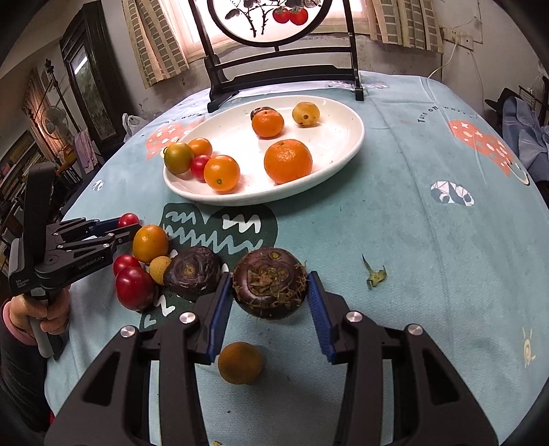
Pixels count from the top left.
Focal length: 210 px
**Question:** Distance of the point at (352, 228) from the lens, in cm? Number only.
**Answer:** 16

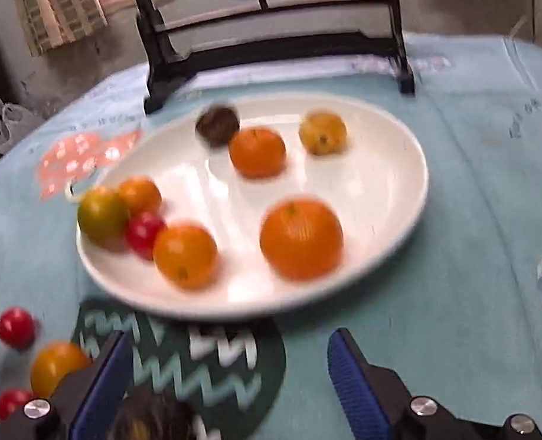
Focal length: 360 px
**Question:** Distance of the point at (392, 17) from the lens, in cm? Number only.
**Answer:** 39

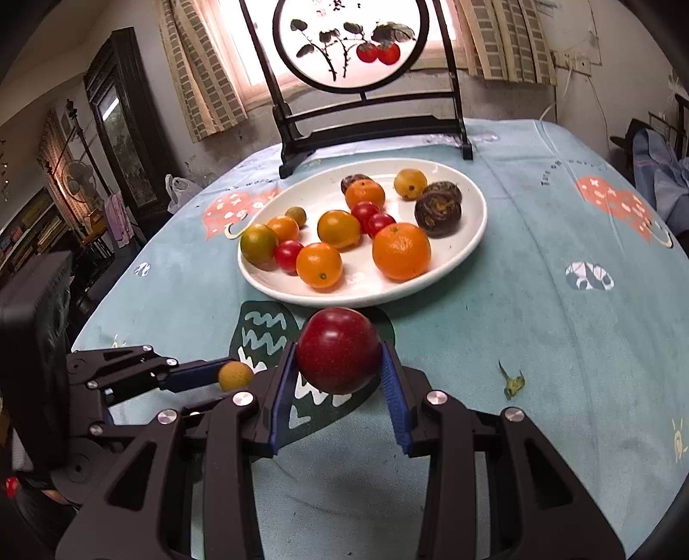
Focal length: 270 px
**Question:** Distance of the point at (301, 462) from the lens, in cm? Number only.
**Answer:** 13

